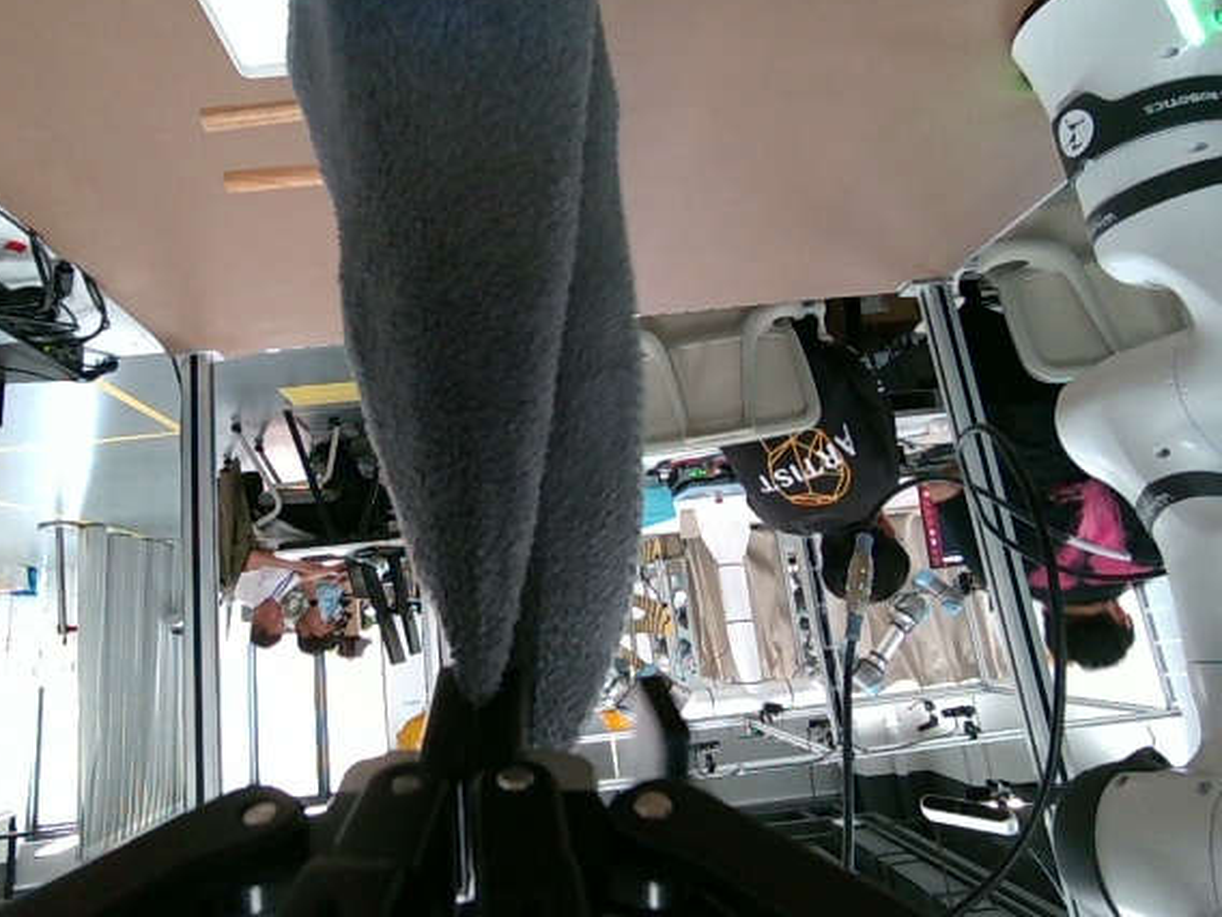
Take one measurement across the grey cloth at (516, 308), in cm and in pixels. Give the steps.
Physical size ≈ 5.7 cm
Edges: (343, 323), (634, 299)
Apparent size = √((634 - 343)² + (323 - 299)²) = 292 px
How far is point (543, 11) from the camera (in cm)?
14.5
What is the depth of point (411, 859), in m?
0.095
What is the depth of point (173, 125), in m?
0.710
